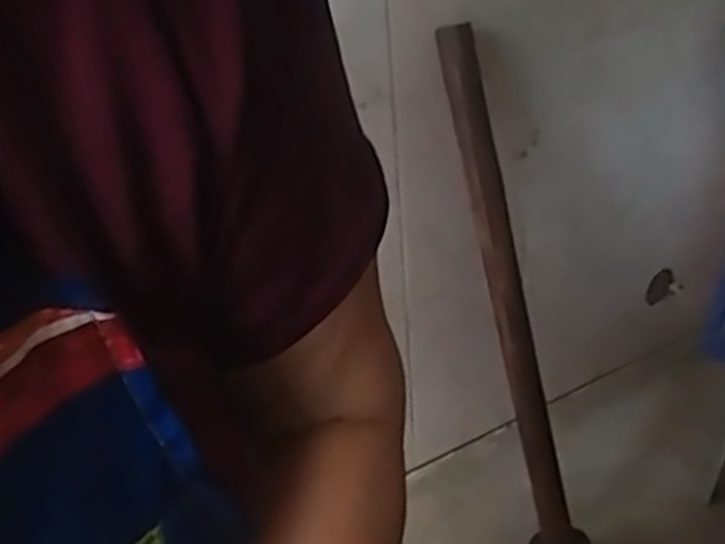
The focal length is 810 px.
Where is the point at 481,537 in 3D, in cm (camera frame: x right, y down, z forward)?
(17.1, 38.3, 116.6)

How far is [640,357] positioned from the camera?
1.43 m

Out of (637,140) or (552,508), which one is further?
(637,140)

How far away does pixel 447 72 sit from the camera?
96.4cm

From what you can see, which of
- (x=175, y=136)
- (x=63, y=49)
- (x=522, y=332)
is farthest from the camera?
(x=522, y=332)

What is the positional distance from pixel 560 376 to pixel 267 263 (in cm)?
121.7

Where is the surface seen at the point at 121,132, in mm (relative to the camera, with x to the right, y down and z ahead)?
(-55, -31, 185)

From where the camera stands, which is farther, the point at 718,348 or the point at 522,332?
the point at 522,332

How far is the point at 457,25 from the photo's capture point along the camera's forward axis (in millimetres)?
957

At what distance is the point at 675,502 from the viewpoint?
1.18 meters

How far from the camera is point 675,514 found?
1155 mm

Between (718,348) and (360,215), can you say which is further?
(718,348)

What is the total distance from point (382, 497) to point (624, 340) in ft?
3.93

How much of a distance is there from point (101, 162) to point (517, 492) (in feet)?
4.10

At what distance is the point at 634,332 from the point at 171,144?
1.37 metres

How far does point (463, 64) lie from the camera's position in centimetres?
95.6

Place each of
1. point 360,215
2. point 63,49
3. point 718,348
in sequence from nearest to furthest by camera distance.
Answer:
point 63,49 < point 360,215 < point 718,348

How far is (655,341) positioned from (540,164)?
1.475 feet

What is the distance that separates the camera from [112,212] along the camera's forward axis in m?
0.19

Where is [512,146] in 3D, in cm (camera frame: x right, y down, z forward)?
(21.4, -17.9, 116.7)

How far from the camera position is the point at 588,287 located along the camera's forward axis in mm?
1391

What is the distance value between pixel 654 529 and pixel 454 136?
63.3 cm

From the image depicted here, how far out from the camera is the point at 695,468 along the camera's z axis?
122.1 cm
